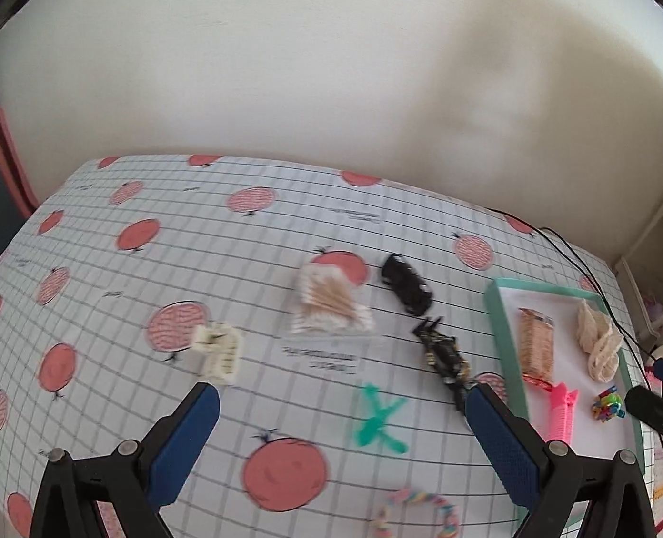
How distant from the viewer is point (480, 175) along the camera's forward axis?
1.573 feet

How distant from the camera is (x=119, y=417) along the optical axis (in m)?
0.198

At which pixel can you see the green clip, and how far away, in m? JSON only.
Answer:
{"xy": [378, 420], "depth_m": 0.226}

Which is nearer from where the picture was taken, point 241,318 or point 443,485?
point 443,485

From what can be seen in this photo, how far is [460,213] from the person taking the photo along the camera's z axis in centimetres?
43.2

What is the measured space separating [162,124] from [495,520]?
867mm

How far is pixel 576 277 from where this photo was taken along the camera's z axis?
1.231 feet

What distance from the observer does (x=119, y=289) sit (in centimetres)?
29.4

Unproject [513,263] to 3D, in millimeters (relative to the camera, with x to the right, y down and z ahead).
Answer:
(269, -15, 374)

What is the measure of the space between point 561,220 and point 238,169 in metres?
0.642

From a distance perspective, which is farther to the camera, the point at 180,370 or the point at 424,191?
the point at 424,191

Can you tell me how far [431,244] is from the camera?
1.237 ft

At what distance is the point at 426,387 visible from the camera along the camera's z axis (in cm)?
24.9

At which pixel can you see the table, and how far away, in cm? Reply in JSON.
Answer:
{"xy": [228, 242], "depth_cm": 35.2}

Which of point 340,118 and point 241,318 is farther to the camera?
point 340,118

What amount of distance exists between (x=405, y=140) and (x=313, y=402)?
0.449 metres

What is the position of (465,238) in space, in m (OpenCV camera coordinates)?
(0.195, -0.049, 0.395)

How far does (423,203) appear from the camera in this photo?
438 mm

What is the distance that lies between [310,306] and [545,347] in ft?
0.856
